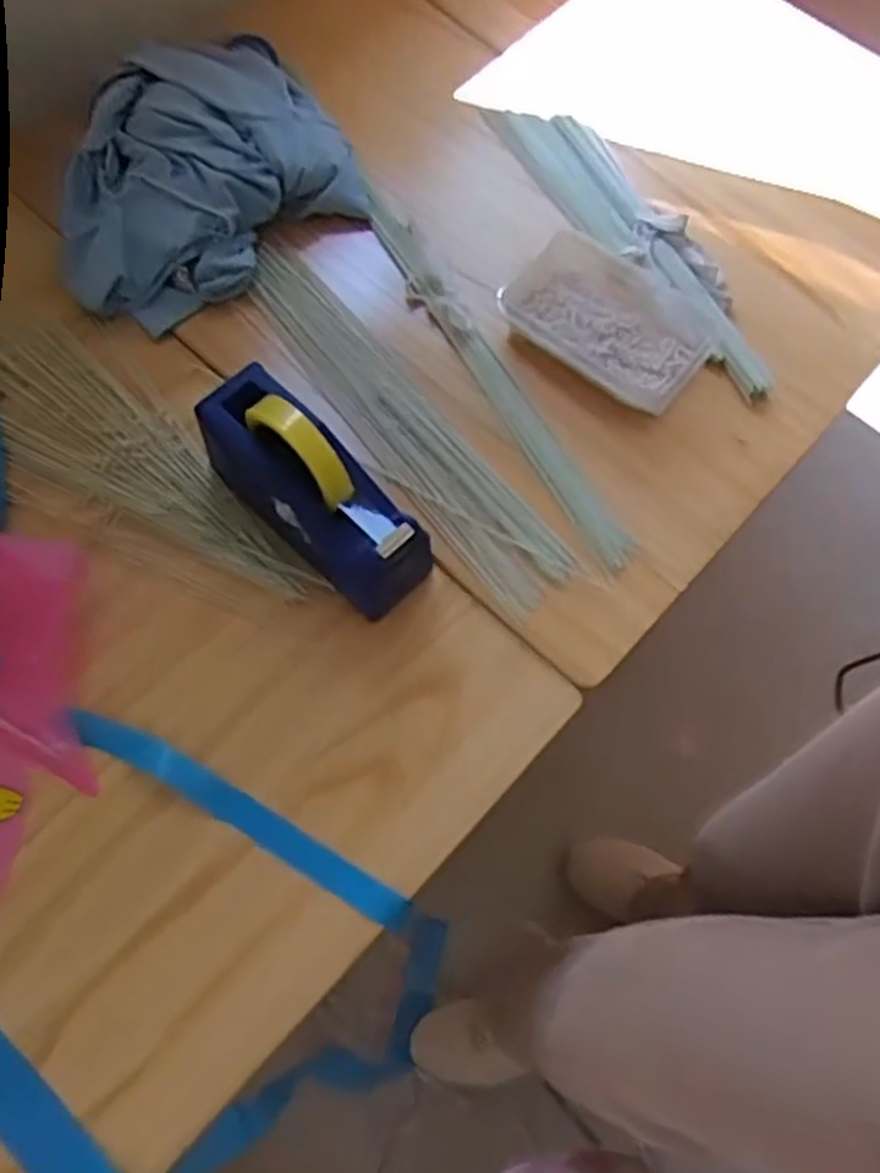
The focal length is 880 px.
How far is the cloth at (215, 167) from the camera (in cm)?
83.3
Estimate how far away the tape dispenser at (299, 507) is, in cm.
68.6
